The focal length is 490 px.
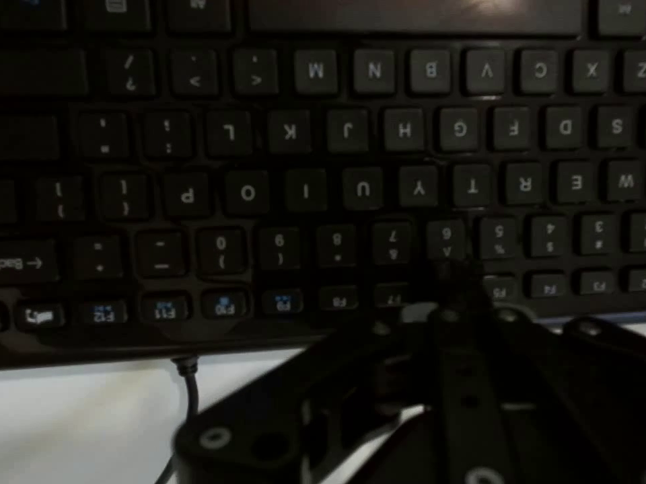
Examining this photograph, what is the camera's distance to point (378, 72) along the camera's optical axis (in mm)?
159

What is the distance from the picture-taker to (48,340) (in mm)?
166

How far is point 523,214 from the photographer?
6.71 inches

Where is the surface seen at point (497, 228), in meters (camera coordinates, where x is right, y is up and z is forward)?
(0.061, 0.005, 0.168)

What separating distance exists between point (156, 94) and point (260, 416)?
108 mm

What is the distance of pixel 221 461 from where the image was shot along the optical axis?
0.082 m

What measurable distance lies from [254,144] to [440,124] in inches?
2.42

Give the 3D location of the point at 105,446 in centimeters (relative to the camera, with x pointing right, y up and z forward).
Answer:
(-8.5, -8.1, 20.1)

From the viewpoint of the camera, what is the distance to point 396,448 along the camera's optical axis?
86 mm

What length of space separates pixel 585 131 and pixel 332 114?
0.089m

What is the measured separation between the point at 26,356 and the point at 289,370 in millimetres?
109

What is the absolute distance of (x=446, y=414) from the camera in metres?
0.083

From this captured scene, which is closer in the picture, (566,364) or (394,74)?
(566,364)

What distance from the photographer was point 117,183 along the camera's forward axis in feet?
0.521

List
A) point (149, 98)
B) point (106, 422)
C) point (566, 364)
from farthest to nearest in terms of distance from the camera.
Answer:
point (106, 422), point (149, 98), point (566, 364)

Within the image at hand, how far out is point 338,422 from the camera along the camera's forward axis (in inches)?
4.46

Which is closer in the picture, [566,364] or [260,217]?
[566,364]

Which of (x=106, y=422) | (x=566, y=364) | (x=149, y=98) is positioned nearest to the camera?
(x=566, y=364)

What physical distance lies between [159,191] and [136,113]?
0.082ft

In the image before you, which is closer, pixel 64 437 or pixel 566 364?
pixel 566 364

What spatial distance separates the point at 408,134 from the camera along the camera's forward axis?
0.530 ft

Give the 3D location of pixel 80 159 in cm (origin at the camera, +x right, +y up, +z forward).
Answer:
(-7.5, 2.5, 15.8)

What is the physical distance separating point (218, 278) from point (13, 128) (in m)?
0.075
